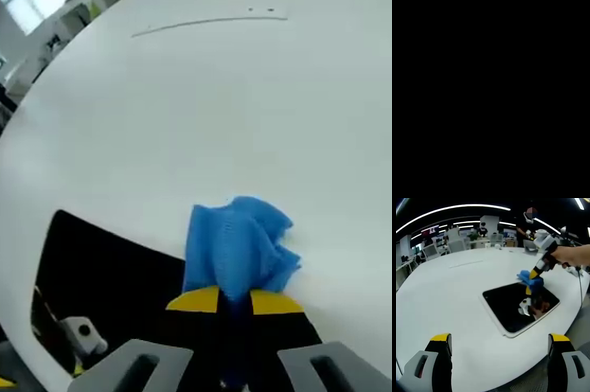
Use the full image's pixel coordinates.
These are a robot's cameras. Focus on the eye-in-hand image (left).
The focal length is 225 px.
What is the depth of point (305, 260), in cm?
13.3
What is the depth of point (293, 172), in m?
0.159
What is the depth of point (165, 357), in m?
0.051
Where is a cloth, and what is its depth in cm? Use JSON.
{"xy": [237, 245], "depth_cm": 10.7}
